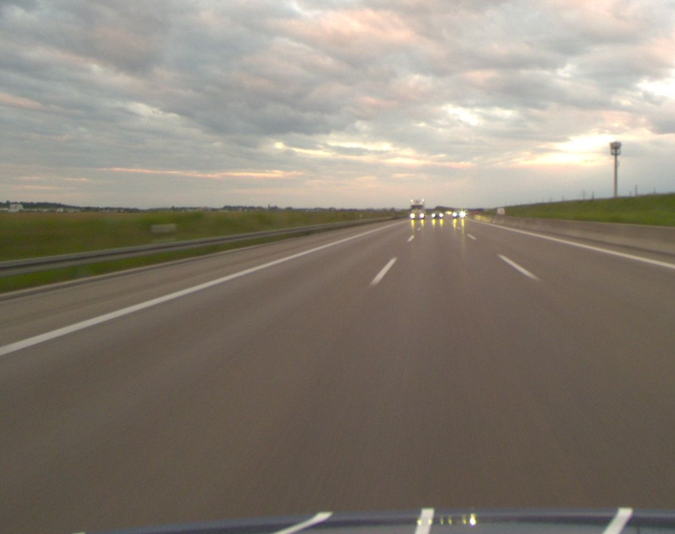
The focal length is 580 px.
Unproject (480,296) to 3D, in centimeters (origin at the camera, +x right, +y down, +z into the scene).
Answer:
(272, 54, 1068)

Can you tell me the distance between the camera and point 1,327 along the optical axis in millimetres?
10432

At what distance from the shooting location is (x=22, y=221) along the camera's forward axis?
1963 cm

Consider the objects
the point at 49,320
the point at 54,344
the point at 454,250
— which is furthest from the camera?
the point at 454,250

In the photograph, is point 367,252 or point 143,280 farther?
point 367,252

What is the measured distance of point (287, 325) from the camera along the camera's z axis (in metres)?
9.19

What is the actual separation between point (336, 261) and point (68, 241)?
826 centimetres

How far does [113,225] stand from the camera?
23824 millimetres

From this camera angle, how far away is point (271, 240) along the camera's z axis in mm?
33381

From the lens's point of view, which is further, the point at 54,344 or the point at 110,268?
the point at 110,268

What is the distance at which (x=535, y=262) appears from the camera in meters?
16.5

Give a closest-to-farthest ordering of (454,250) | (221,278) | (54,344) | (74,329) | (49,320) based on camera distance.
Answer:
1. (54,344)
2. (74,329)
3. (49,320)
4. (221,278)
5. (454,250)

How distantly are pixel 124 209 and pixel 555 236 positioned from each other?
2003 cm

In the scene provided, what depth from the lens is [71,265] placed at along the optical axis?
49.6 ft

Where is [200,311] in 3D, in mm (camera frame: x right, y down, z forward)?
(-2298, 754, 10963)

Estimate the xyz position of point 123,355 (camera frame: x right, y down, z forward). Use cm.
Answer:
(-253, 105, 785)

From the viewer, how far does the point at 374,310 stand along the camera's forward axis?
32.7ft

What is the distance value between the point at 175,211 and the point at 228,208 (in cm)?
673

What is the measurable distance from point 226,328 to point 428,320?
9.88 feet

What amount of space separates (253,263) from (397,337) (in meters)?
13.3

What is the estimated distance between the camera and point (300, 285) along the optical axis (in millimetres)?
14066

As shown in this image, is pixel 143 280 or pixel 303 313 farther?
pixel 143 280

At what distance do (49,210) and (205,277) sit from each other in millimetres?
7363
